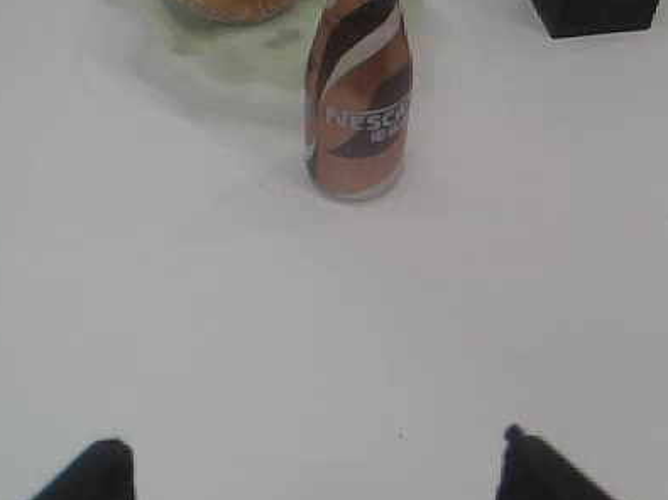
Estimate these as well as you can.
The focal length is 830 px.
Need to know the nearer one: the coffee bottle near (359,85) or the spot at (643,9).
coffee bottle near (359,85)

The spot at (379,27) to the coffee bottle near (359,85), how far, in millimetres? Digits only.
30

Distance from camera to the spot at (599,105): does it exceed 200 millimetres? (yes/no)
yes

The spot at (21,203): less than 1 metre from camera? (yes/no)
yes

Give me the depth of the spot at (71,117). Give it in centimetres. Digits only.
53.3

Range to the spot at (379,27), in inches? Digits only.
16.1

